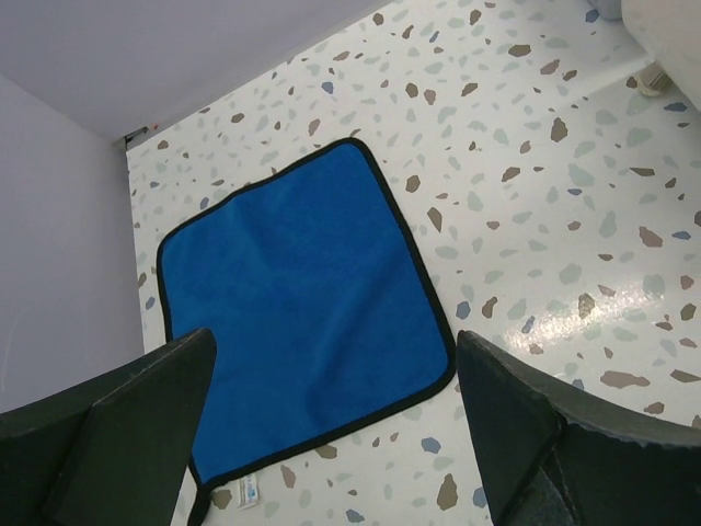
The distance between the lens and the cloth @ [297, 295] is 42.0 centimeters.
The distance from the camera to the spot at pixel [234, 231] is 46.9 centimeters.
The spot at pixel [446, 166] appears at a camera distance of 41.5 centimeters.
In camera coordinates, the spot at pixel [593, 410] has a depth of 7.9 centimeters.
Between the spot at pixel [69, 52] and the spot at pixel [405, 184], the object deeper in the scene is the spot at pixel [69, 52].
